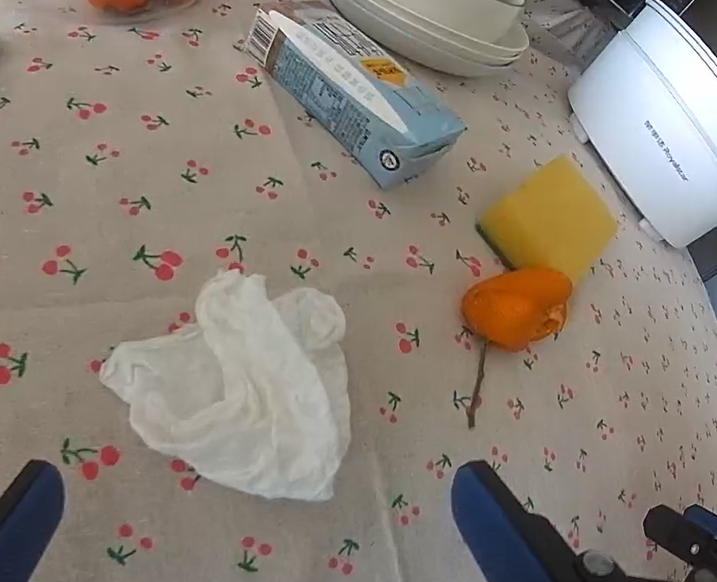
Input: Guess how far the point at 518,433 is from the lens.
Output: approximately 20.6 centimetres
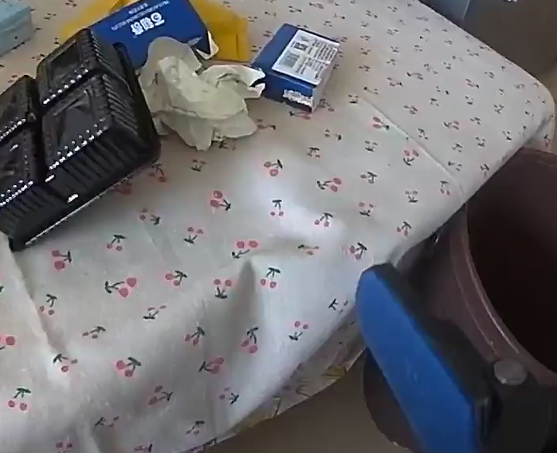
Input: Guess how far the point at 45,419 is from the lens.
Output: approximately 21.0 centimetres
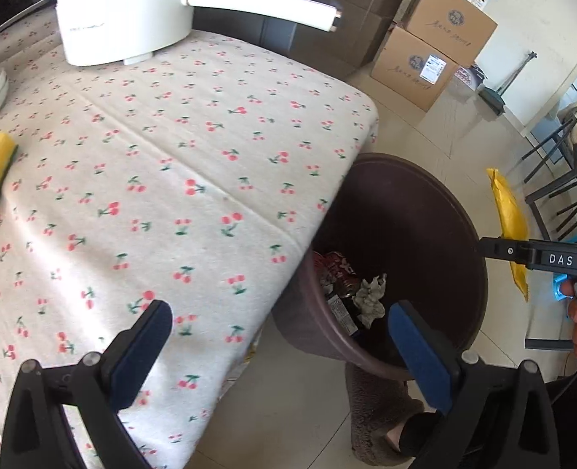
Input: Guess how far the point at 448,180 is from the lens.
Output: approximately 79.5 centimetres
